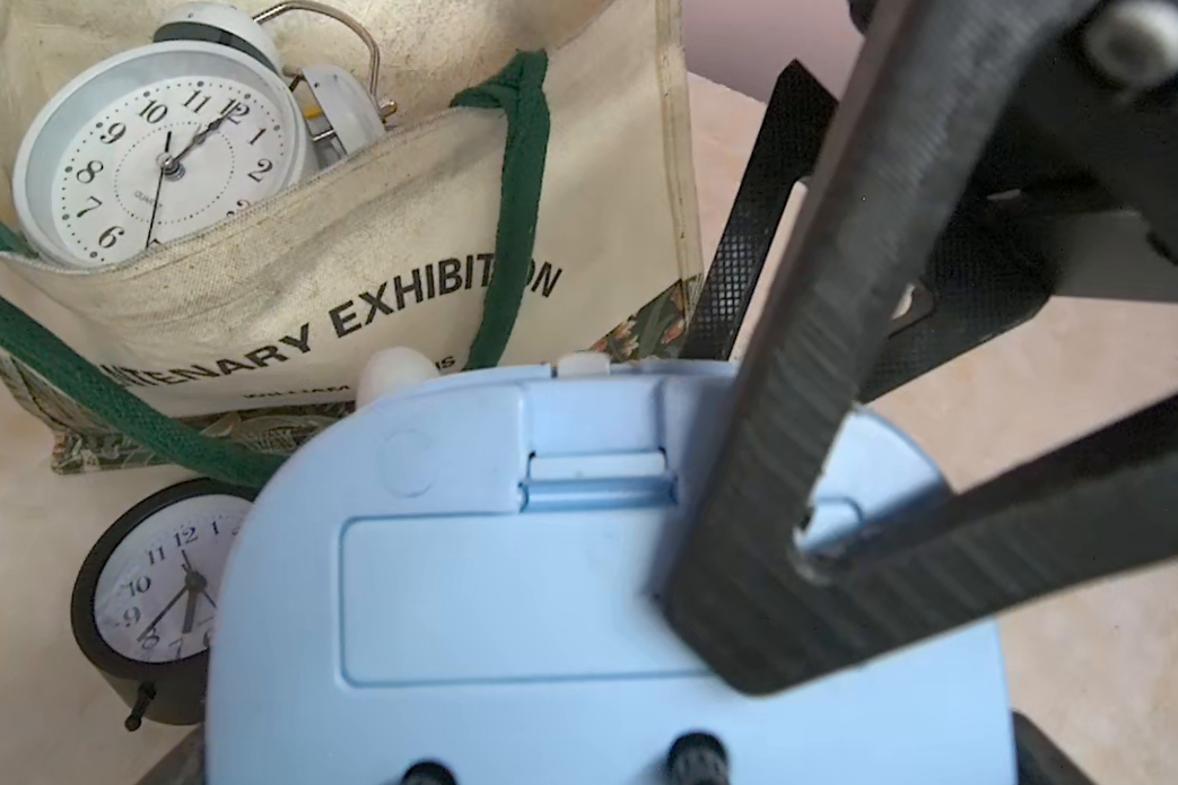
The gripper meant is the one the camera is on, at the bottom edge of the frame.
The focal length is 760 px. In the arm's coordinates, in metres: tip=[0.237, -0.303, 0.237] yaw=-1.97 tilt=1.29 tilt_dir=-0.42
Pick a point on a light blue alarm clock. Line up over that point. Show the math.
Light blue alarm clock: pixel (593, 746)
Where the gripper would land: (595, 768)
Error right in the image: about -0.001 m
Error up in the image: about -0.006 m, after correcting for the viewing angle (in raw pixels, the point is above the landing spot)
Image right, in the arm's axes = (cos(yaw), sin(yaw)) = (cos(-1.97), sin(-1.97)) = (-0.389, -0.921)
Image up, in the arm's axes = (-sin(yaw), cos(yaw)) = (0.921, -0.389)
Move = error right * image right + error up * image up = -0.001 * (-0.389, -0.921) + (-0.006) * (0.921, -0.389) = (-0.005, 0.003) m
Target = tip + move = (0.237, -0.303) + (-0.005, 0.003) = (0.232, -0.300) m
Distance to move = sqrt((-0.005)^2 + 0.003^2) = 0.006 m
Lined up before the move (within 0.02 m)? 0.006 < 0.02, so yes
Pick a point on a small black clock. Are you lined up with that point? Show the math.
Small black clock: pixel (160, 593)
Where the gripper would land: (595, 768)
Error right in the image: about -0.171 m
Error up in the image: about 0.128 m
Image right, in the arm's axes = (cos(yaw), sin(yaw)) = (cos(-1.97), sin(-1.97)) = (-0.389, -0.921)
Image up, in the arm's axes = (-sin(yaw), cos(yaw)) = (0.921, -0.389)
Move = error right * image right + error up * image up = -0.171 * (-0.389, -0.921) + 0.128 * (0.921, -0.389) = (0.184, 0.108) m
Target = tip + move = (0.237, -0.303) + (0.184, 0.108) = (0.421, -0.195) m
Distance to move = sqrt(0.184^2 + 0.108^2) = 0.213 m
Lined up (within 0.02 m)? 0.213 >= 0.02, so no
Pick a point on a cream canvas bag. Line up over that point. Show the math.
Cream canvas bag: pixel (324, 277)
Where the gripper would land: (595, 768)
Error right in the image: about -0.084 m
Error up in the image: about 0.155 m
Image right, in the arm's axes = (cos(yaw), sin(yaw)) = (cos(-1.97), sin(-1.97)) = (-0.389, -0.921)
Image up, in the arm's axes = (-sin(yaw), cos(yaw)) = (0.921, -0.389)
Move = error right * image right + error up * image up = -0.084 * (-0.389, -0.921) + 0.155 * (0.921, -0.389) = (0.175, 0.017) m
Target = tip + move = (0.237, -0.303) + (0.175, 0.017) = (0.412, -0.286) m
Distance to move = sqrt(0.175^2 + 0.017^2) = 0.176 m
Lined up before the move (within 0.02 m)? 0.176 >= 0.02, so no
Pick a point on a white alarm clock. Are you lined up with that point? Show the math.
White alarm clock: pixel (160, 160)
Where the gripper would land: (595, 768)
Error right in the image: about -0.159 m
Error up in the image: about 0.216 m
Image right, in the arm's axes = (cos(yaw), sin(yaw)) = (cos(-1.97), sin(-1.97)) = (-0.389, -0.921)
Image up, in the arm's axes = (-sin(yaw), cos(yaw)) = (0.921, -0.389)
Move = error right * image right + error up * image up = -0.159 * (-0.389, -0.921) + 0.216 * (0.921, -0.389) = (0.261, 0.062) m
Target = tip + move = (0.237, -0.303) + (0.261, 0.062) = (0.498, -0.241) m
Distance to move = sqrt(0.261^2 + 0.062^2) = 0.268 m
Lined up (within 0.02 m)? 0.268 >= 0.02, so no
